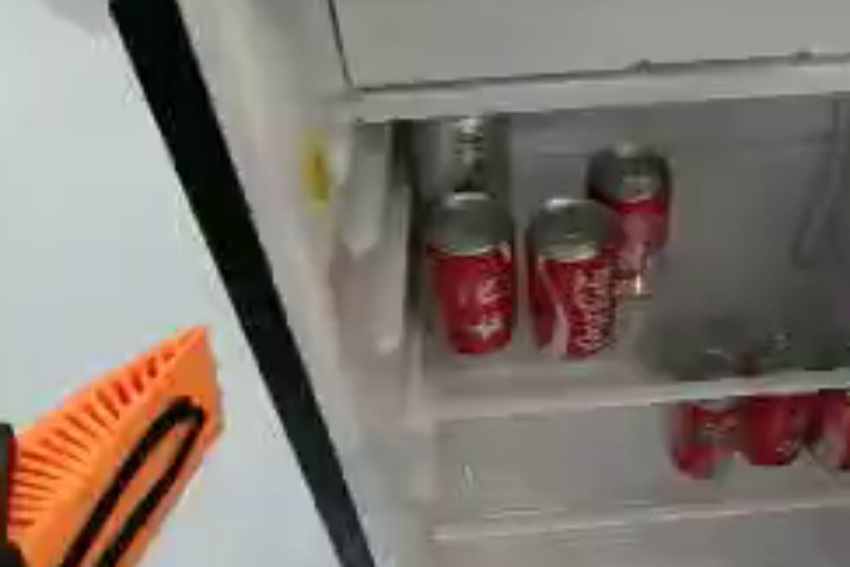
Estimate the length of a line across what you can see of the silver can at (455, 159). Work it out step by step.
Physical size ~ 6.1 cm
Opposite edges: (414, 159), (505, 159)
Size in the image = 505 - 414 = 91 px
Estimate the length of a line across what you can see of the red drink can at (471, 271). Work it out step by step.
Physical size ~ 11.0 cm
Opposite edges: (465, 193), (479, 353)
Size in the image = sqrt((479 - 465)**2 + (353 - 193)**2) = 161 px
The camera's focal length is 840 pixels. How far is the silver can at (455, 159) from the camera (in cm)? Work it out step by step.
Distance = focal length * physical size / size in the image = 840 * 6.1 / 91 = 56.3 cm
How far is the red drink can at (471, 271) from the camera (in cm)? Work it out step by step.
Distance = focal length * physical size / size in the image = 840 * 11.0 / 161 = 57.4 cm
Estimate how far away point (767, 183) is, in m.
0.781
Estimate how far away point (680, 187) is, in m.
0.777
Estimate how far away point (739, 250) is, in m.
0.831
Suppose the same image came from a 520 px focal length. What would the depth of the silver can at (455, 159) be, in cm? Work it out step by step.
Distance = focal length * physical size / size in the image = 520 * 6.1 / 91 = 34.9 cm
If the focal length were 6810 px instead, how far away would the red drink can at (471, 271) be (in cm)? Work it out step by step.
Distance = focal length * physical size / size in the image = 6810 * 11.0 / 161 = 465.3 cm
